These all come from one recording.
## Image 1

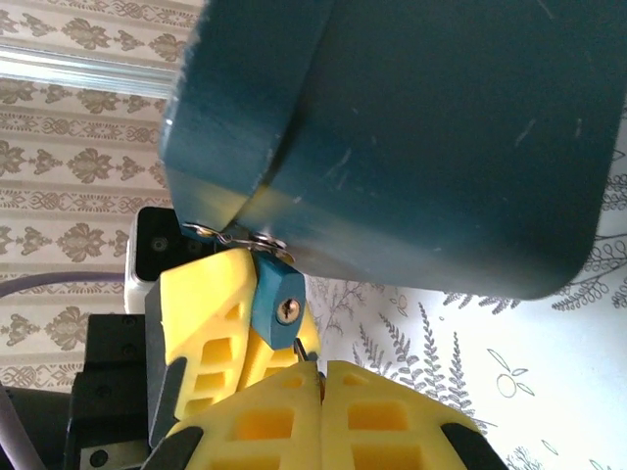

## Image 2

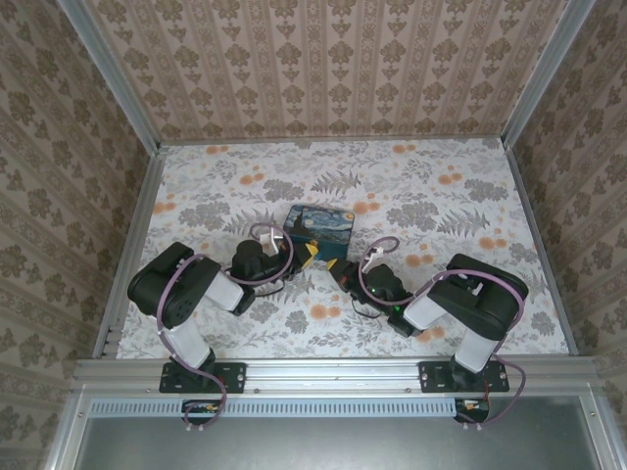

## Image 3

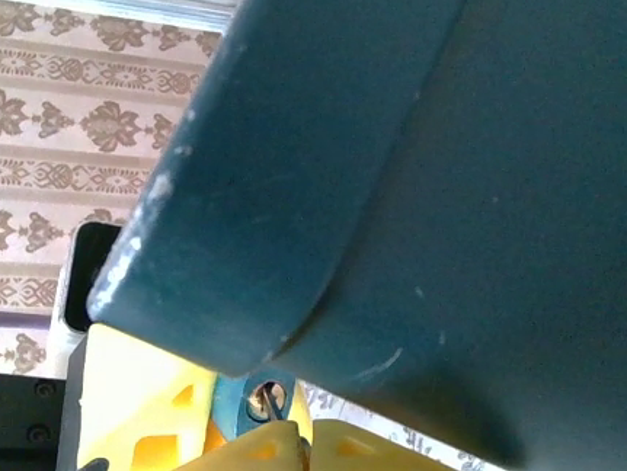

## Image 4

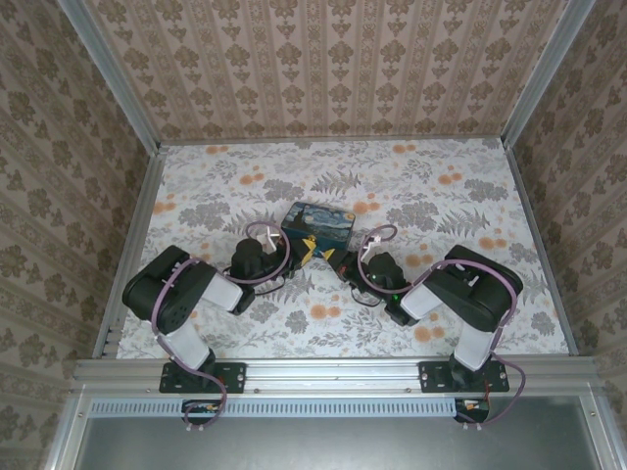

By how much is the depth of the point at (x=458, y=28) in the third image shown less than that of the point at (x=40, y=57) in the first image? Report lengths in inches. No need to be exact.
24 inches
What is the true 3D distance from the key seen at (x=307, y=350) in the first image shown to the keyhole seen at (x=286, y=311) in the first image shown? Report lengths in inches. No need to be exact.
1 inch
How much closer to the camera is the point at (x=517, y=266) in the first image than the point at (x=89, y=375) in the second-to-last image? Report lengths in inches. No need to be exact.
2 inches
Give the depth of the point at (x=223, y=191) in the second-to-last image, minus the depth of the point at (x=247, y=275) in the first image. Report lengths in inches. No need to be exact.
-2 inches
